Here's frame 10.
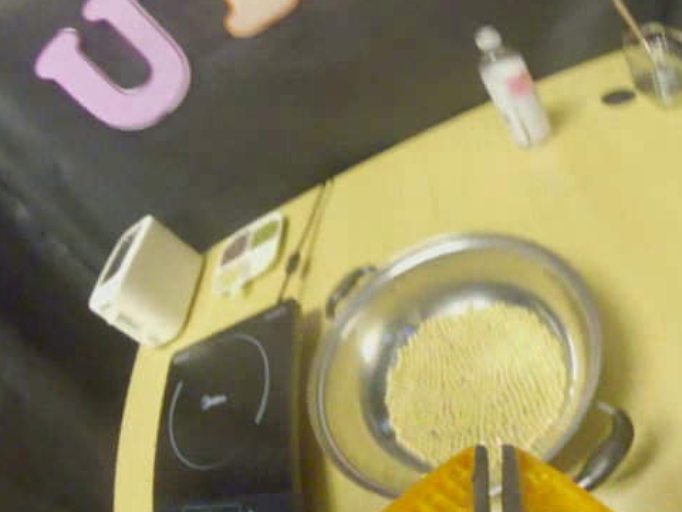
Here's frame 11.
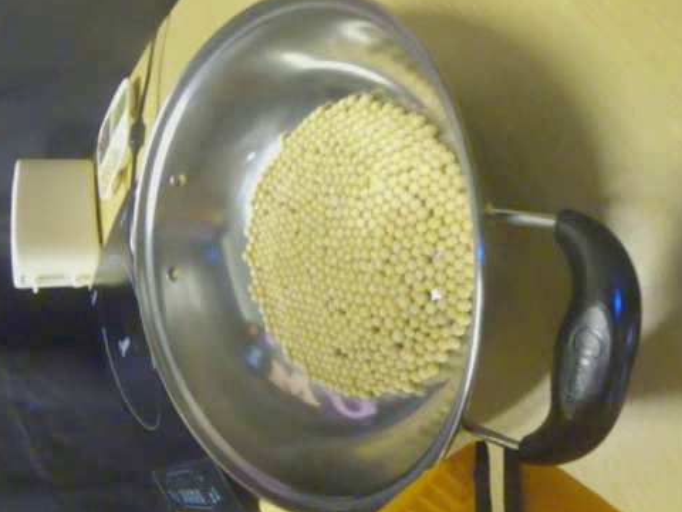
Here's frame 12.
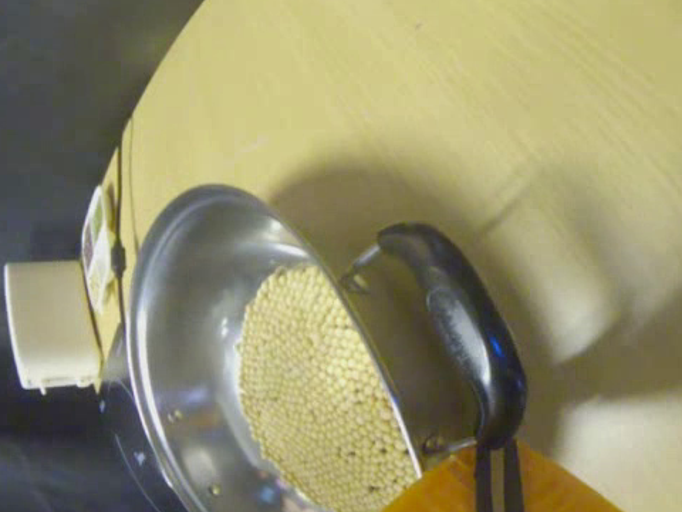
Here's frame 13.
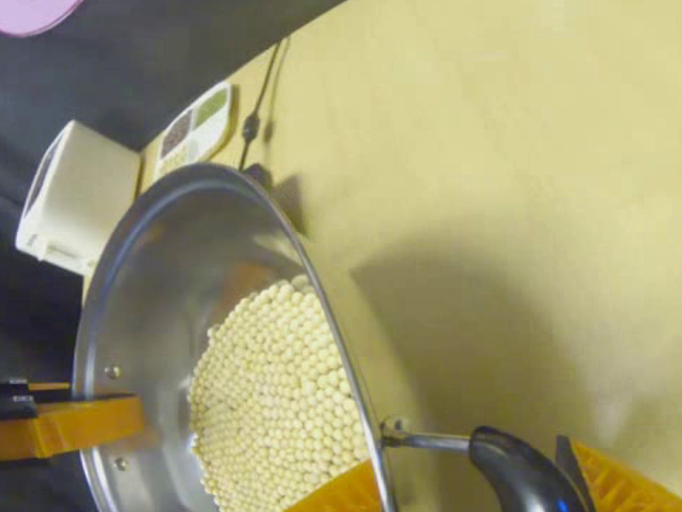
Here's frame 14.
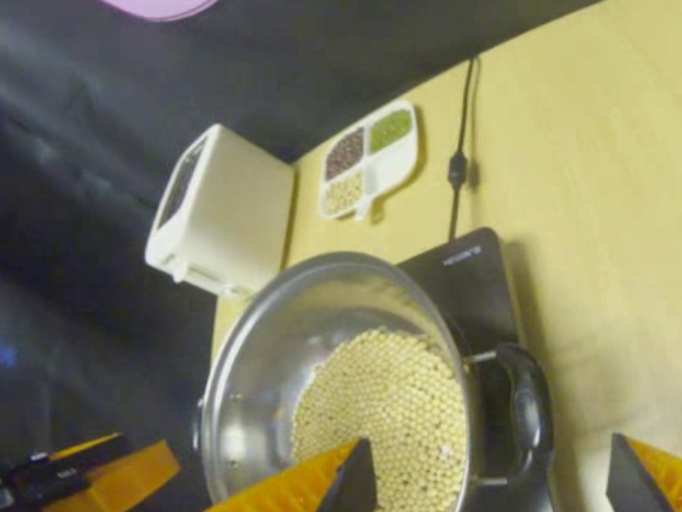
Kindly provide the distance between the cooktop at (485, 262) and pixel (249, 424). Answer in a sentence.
The estimated distance from pixel (249, 424) to the cooktop at (485, 262) is 26.4 cm.
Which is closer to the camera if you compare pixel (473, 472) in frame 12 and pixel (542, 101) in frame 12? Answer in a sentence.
Of the two, pixel (473, 472) in frame 12 and pixel (542, 101) in frame 12, the one nearest the camera is pixel (473, 472) in frame 12.
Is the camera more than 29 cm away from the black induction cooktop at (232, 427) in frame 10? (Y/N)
Y
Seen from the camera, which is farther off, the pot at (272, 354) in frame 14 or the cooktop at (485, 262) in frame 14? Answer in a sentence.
Of the pot at (272, 354) in frame 14 and the cooktop at (485, 262) in frame 14, the more distant from the viewpoint is the pot.
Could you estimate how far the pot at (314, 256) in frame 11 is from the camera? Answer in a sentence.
The z-distance from the camera to the pot at (314, 256) in frame 11 is 27.0 cm.
